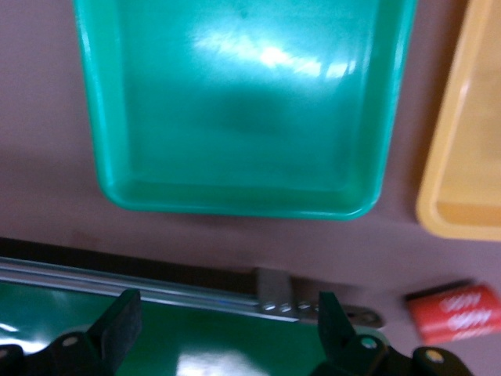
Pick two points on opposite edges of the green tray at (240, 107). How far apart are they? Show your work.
Real size ≈ 24.9 cm
Opposite edges: (89, 109), (394, 109)
Size in the image = 394 - 89 = 305 px
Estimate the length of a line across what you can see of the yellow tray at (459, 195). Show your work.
Real size ≈ 16.7 cm
Opposite edges: (459, 41), (459, 237)
Size in the image = 237 - 41 = 196 px
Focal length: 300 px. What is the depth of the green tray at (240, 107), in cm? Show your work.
Depth = focal length · real size / size in the image = 300 · 24.9 / 305 = 24.5 cm
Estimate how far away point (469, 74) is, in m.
0.227
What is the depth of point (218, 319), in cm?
26.6
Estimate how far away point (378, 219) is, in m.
0.303
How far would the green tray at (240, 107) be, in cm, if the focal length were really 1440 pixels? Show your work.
Depth = focal length · real size / size in the image = 1440 · 24.9 / 305 = 117.6 cm
